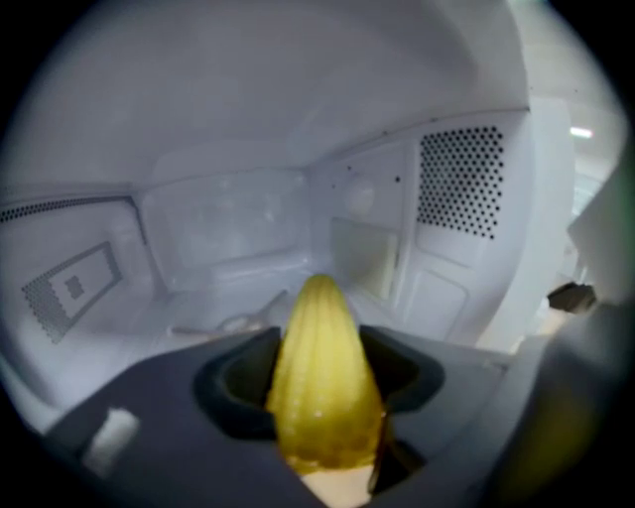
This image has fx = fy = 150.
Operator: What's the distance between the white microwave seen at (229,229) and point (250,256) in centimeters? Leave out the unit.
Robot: 5.7
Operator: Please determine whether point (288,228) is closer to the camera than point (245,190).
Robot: no
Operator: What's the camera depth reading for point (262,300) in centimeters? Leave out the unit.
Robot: 20.0
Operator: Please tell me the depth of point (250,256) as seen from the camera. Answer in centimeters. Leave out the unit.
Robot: 24.5
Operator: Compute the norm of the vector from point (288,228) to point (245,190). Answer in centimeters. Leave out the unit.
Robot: 9.4
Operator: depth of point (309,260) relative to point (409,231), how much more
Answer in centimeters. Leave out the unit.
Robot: 17.8
